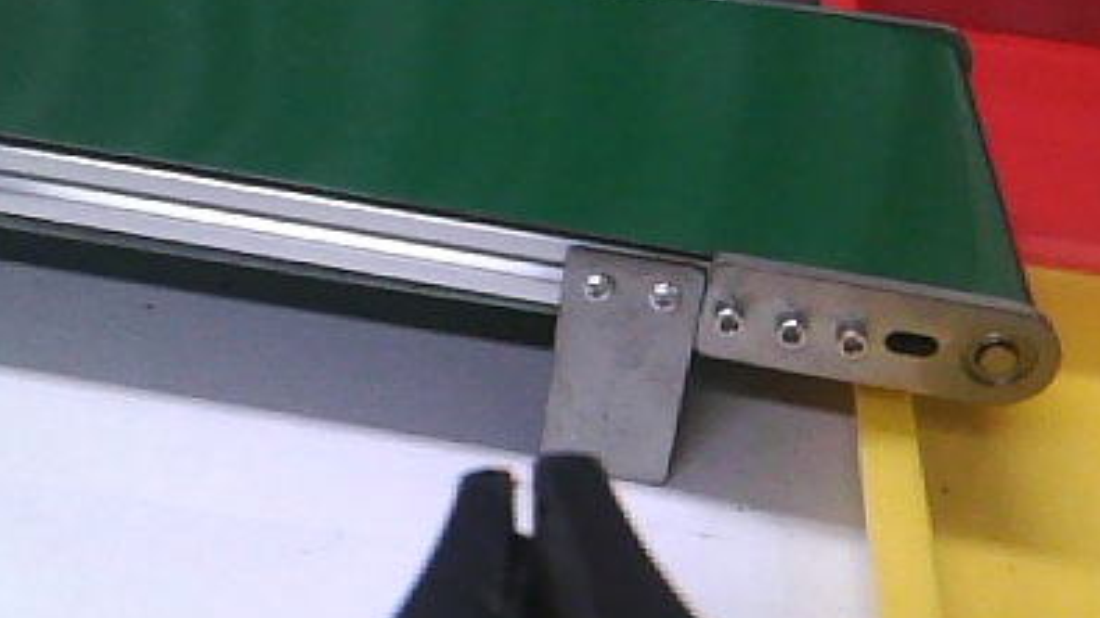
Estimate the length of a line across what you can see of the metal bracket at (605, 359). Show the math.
True size ≈ 3.2 cm
Opposite edges: (556, 350), (687, 376)
Size in pixels = √((687 − 556)² + (376 − 350)²) = 134 px
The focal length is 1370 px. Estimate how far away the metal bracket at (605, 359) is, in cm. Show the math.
Distance from the camera = focal length × true size ÷ size in pixels = 1370 × 3.2 ÷ 134 = 32.7 cm
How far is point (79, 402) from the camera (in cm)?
35.9
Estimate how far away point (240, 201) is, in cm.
32.7
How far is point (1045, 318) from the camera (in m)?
0.31
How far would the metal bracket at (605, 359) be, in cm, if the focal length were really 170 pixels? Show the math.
Distance from the camera = focal length × true size ÷ size in pixels = 170 × 3.2 ÷ 134 = 4.1 cm
